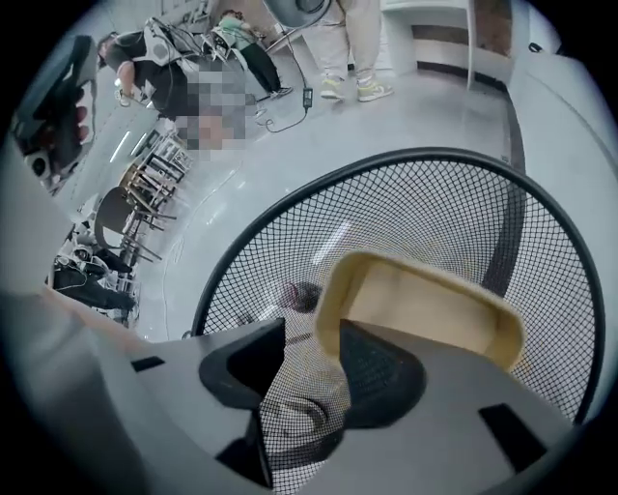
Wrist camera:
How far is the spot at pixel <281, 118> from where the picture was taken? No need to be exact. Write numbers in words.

Eighty-seven centimetres

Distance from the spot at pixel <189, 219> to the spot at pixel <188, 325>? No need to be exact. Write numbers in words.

Seventy centimetres

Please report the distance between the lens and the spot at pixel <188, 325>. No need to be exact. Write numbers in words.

Forty-four centimetres

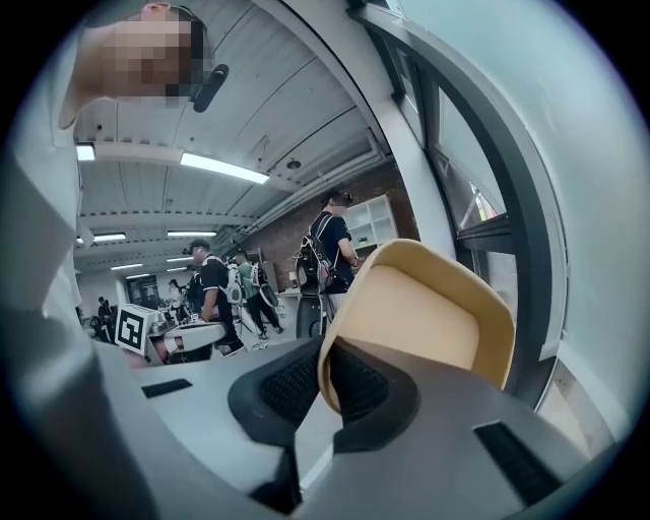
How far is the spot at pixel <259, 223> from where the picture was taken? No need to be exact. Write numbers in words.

Three hundred thirty-six centimetres

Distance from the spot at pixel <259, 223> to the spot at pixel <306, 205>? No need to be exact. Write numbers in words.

One hundred twenty-six centimetres

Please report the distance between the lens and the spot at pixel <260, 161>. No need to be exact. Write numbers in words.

One hundred ninety-five centimetres

